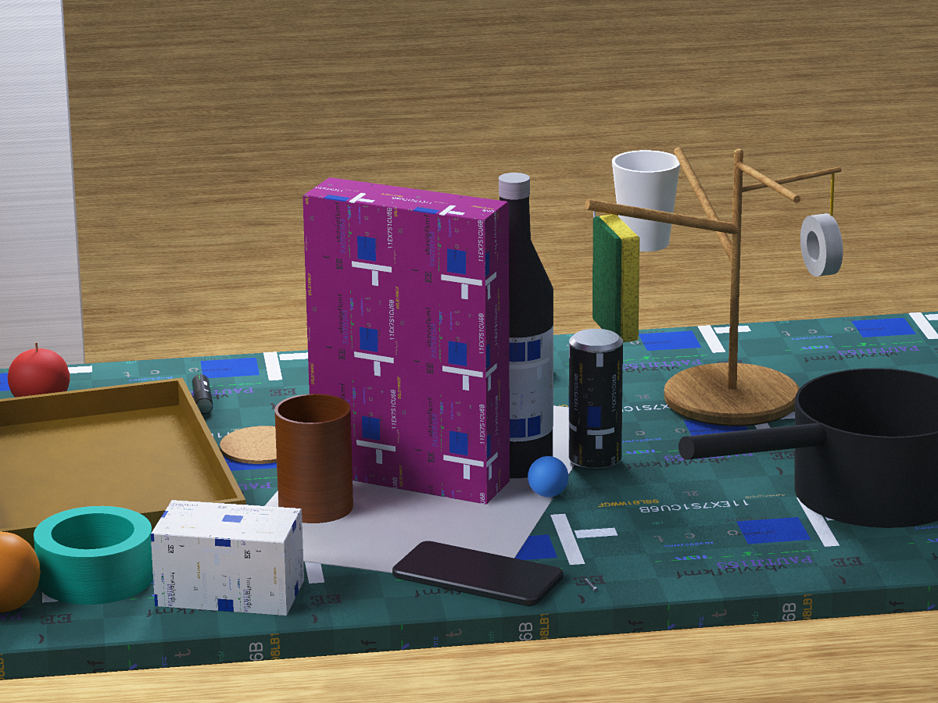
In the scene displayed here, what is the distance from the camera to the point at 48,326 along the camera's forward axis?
14.989 feet

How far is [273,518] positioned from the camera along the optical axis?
261.2cm

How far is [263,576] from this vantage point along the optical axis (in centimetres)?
258.3

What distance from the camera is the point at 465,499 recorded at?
9.224 feet

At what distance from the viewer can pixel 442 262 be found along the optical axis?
2.73 m

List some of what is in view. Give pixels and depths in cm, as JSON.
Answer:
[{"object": "phone", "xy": [477, 572], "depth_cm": 265.0}]

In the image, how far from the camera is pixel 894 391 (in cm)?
287.1

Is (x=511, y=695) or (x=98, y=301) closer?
(x=511, y=695)

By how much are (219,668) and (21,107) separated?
1025 millimetres

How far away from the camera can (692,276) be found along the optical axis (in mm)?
5247

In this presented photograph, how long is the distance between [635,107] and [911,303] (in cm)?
123.7

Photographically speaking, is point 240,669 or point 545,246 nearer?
point 240,669

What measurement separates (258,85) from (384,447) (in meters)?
3.62

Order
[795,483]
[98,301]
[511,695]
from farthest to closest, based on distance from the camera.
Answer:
[98,301] > [511,695] > [795,483]

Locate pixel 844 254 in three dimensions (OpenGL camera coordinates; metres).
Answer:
(0.694, 0.180, -5.345)

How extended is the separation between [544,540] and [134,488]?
0.41m

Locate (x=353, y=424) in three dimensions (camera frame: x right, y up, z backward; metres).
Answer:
(-0.113, -0.072, -2.833)

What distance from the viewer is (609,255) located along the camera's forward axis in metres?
2.88
